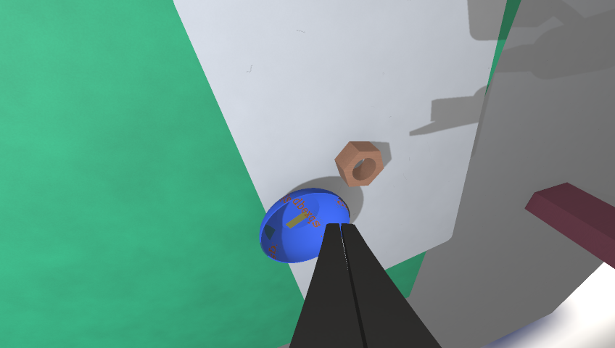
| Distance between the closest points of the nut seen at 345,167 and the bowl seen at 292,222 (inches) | 0.5 |
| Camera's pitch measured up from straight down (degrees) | 39 |
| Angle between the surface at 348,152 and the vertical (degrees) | 0 |
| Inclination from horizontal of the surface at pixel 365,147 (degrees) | 89 |
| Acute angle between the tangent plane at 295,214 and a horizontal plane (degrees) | 0 |
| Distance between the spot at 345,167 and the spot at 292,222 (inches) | 3.5 |
